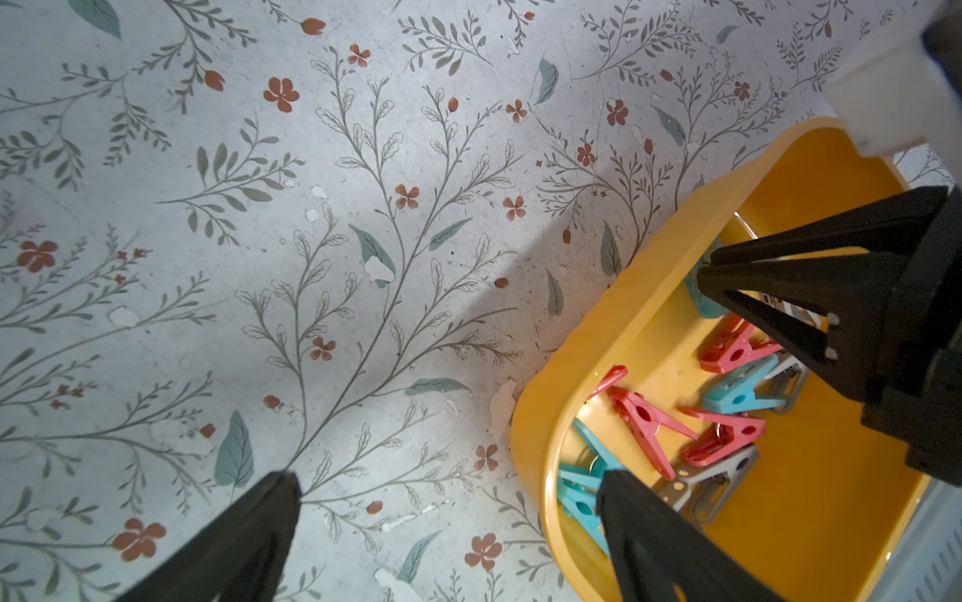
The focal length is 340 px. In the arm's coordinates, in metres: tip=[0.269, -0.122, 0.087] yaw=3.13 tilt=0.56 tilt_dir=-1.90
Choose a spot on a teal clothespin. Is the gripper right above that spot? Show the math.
Teal clothespin: at (733, 398)
Going straight down, the gripper lands at: (433, 408)
Offset right in the image ≈ 0.178 m
Offset up in the image ≈ 0.000 m
Image right, in the arm's axes = (cos(yaw), sin(yaw)) = (cos(3.13), sin(3.13)) = (-1.000, 0.012)
Image up, in the arm's axes = (-sin(yaw), cos(yaw)) = (-0.012, -1.000)
Move = offset right × image right + offset up × image up = 0.178 × (-1.000, 0.012) + 0.000 × (-0.012, -1.000) = (-0.178, 0.002) m
New position = tip + move = (0.269, -0.122) + (-0.178, 0.002) = (0.091, -0.120) m
Length of the move = √((-0.178)² + 0.002²) = 0.178 m
Lined up (within 0.02 m)? 0.178 ≥ 0.02, so no
